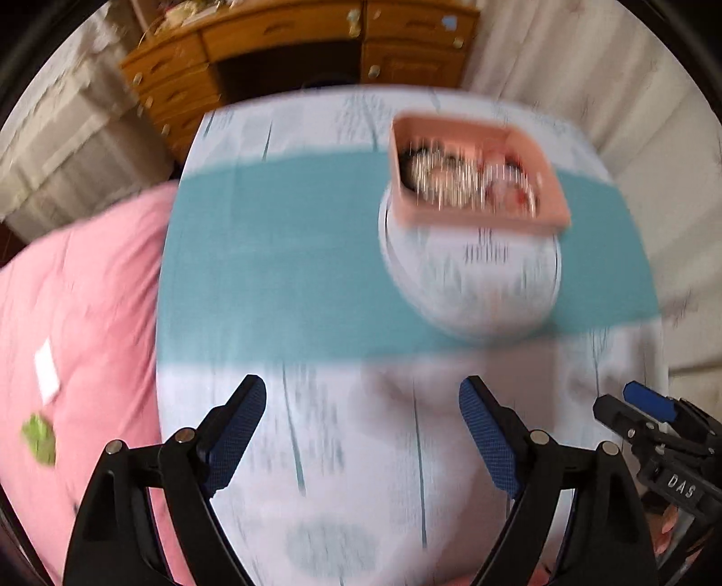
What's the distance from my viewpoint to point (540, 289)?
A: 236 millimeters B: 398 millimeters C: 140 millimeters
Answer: A
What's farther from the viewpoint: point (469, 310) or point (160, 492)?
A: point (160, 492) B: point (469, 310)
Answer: A
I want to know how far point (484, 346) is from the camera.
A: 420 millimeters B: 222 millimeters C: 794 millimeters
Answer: B
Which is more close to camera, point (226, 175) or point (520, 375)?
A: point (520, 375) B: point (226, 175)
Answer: A
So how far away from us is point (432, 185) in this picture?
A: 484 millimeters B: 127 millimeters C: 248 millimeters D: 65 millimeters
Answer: C
